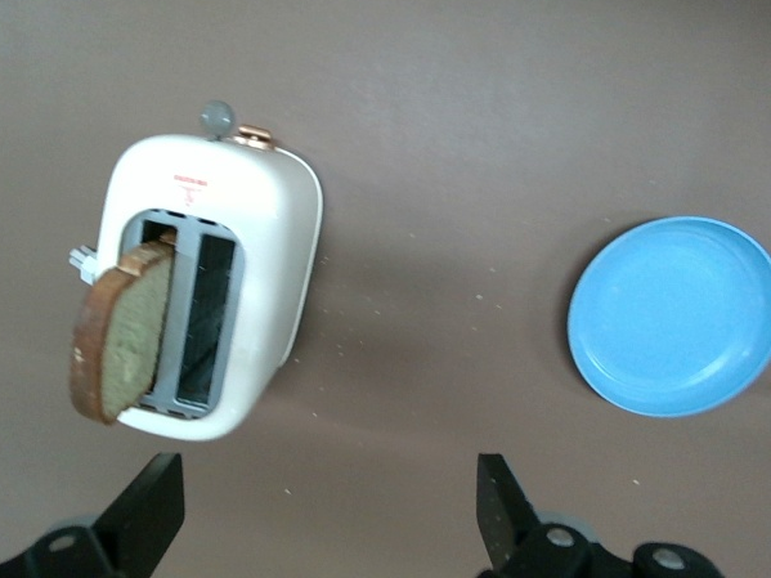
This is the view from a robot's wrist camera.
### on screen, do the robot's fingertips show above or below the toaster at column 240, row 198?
below

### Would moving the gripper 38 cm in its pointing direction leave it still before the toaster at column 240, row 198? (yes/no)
no

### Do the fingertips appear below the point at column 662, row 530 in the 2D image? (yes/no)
no

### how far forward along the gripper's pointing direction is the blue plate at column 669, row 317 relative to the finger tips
32.3 cm

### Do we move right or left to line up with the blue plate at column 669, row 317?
right

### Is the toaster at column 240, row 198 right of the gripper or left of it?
left

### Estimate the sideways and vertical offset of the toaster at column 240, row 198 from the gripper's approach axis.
left: 7.2 cm, then up: 9.8 cm

